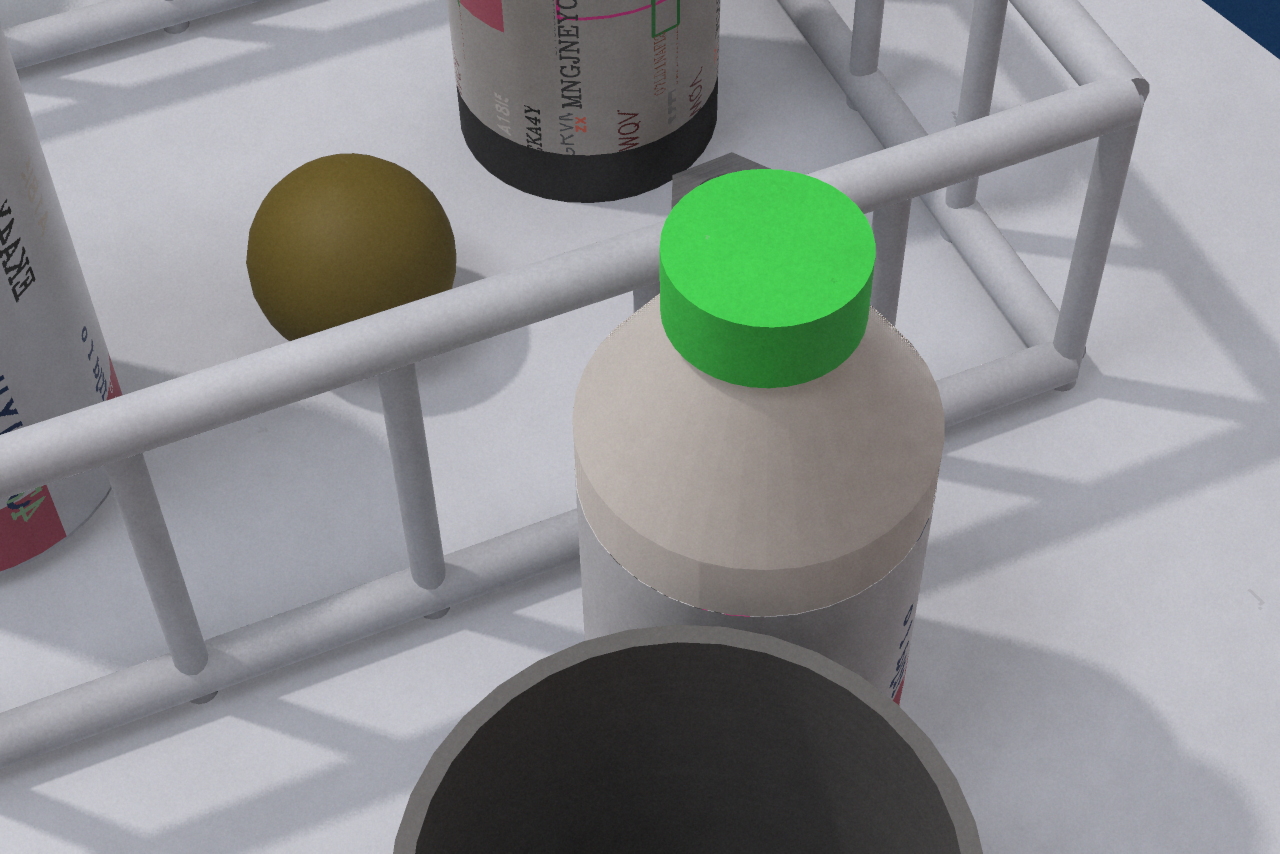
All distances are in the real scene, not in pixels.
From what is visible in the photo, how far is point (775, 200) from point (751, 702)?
7.5cm

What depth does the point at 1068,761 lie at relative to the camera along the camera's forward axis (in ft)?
1.250

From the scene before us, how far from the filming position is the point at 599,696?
31.0 centimetres

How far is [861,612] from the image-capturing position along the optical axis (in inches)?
12.61

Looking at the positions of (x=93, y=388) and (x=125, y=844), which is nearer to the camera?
(x=125, y=844)

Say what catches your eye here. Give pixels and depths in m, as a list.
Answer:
- bottle [760, 436]: 0.296 m

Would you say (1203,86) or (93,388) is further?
(1203,86)

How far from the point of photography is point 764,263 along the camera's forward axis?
0.289 meters

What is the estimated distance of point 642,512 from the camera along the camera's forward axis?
306mm

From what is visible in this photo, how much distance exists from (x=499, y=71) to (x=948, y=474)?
12.8 centimetres

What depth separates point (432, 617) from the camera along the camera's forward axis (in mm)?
401

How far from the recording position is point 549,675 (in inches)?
11.79

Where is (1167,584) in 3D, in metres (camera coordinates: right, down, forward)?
(0.102, 0.030, 0.405)

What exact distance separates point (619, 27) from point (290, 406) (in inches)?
4.08

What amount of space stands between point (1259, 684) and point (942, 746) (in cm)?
6.2

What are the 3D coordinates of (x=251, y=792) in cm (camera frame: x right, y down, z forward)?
(-7.0, 6.6, 37.9)

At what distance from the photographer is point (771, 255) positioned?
28.9 centimetres

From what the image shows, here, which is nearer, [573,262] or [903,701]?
[573,262]
